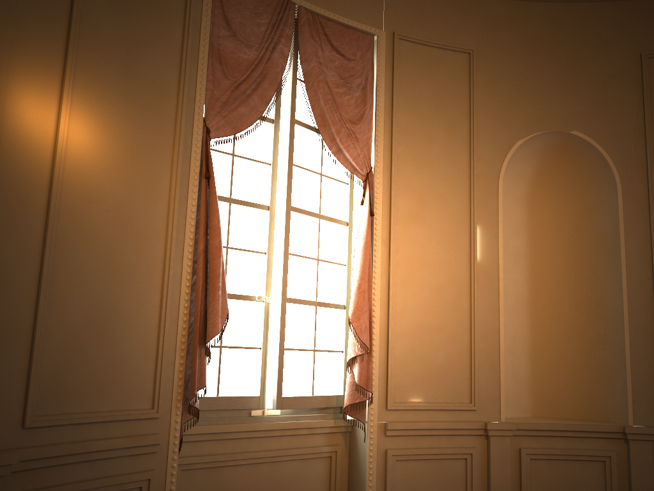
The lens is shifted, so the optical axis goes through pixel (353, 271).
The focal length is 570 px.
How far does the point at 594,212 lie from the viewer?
4.65 meters

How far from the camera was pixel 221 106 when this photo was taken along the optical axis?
135 inches

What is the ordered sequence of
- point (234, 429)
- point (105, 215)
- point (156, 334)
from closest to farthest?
point (105, 215) → point (156, 334) → point (234, 429)

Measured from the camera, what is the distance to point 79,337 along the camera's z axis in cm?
266

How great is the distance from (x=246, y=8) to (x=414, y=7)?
58.5 inches

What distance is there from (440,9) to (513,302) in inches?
95.6

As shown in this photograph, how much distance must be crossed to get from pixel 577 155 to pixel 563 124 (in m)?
0.31

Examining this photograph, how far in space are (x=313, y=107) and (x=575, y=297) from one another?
8.55ft

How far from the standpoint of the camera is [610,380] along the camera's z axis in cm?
436

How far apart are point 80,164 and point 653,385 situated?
13.1 feet

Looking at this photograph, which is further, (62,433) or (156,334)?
(156,334)

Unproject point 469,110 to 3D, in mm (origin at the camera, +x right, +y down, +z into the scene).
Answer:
(916, -1266, 4448)

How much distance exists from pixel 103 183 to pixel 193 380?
1.12 metres

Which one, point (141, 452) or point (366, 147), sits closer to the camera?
point (141, 452)

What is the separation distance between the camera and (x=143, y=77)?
10.0 feet

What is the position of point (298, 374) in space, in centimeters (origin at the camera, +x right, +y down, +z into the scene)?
(-36, 68, 376)

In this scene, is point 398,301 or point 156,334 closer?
point 156,334

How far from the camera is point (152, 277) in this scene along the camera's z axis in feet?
9.87

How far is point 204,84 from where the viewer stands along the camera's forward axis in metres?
3.35

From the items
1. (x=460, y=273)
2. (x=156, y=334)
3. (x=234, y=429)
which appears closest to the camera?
(x=156, y=334)

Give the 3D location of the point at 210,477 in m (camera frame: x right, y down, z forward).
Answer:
(-0.86, 1.24, 3.41)

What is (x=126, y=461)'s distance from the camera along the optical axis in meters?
2.82

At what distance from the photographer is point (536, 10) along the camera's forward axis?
15.3ft
